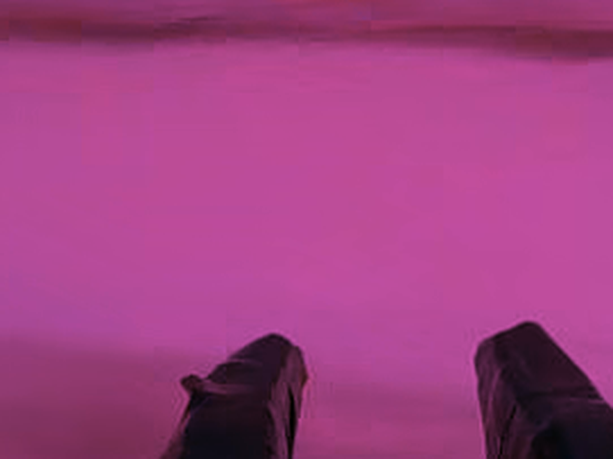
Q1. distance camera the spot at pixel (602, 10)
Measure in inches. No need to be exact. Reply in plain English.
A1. Its depth is about 12 inches.

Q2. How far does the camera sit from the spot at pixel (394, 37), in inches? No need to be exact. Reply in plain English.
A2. Looks like 12 inches.

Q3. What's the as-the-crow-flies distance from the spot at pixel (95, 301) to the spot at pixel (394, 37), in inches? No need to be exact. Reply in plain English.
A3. It comes to 5 inches.

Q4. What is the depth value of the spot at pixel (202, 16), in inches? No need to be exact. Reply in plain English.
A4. About 13 inches.

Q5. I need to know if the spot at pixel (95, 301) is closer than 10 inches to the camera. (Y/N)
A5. N

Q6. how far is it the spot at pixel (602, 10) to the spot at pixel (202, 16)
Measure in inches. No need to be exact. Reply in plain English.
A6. Close to 5 inches.

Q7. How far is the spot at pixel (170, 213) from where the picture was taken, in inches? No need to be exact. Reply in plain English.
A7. It's 12 inches away.

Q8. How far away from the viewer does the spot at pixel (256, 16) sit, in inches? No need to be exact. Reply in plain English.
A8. Maybe 13 inches.

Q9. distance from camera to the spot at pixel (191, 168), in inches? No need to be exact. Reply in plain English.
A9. Roughly 12 inches.

